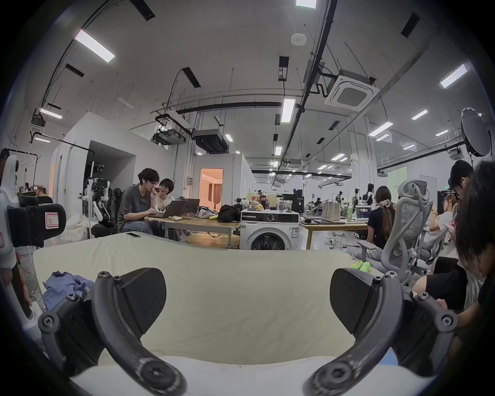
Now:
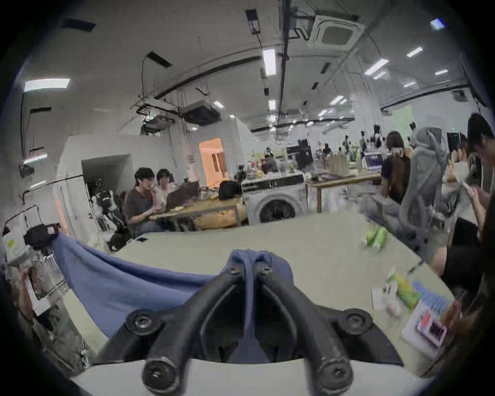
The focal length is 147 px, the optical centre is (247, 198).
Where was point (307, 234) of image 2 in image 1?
[298, 263]
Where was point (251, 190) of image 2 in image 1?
[248, 220]
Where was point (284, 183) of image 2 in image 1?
[280, 219]
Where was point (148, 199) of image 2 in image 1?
[146, 201]
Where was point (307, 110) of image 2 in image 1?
[308, 162]
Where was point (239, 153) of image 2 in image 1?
[236, 188]
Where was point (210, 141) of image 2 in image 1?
[212, 170]
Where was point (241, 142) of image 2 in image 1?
[242, 178]
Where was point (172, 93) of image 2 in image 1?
[192, 113]
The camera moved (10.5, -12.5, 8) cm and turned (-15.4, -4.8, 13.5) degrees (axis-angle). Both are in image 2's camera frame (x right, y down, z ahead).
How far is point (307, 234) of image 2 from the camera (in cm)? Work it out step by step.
Match in image 1: (298, 263)
Lens distortion: too large to triangulate
Depth: about 80.2 cm
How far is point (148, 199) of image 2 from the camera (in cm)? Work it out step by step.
Match in image 1: (146, 201)
Lens distortion: too large to triangulate
Depth: about 154.2 cm
